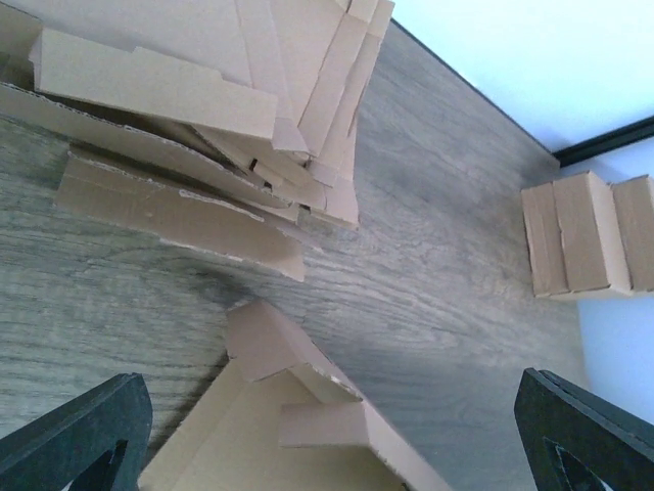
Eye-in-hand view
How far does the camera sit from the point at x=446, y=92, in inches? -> about 23.3 inches
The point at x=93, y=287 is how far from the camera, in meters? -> about 0.252 meters
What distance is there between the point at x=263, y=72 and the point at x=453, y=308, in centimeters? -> about 34.2 centimeters
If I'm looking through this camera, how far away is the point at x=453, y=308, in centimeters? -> about 48.8 centimeters
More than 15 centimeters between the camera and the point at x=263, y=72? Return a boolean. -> true
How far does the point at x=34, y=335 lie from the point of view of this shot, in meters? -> about 0.228 meters
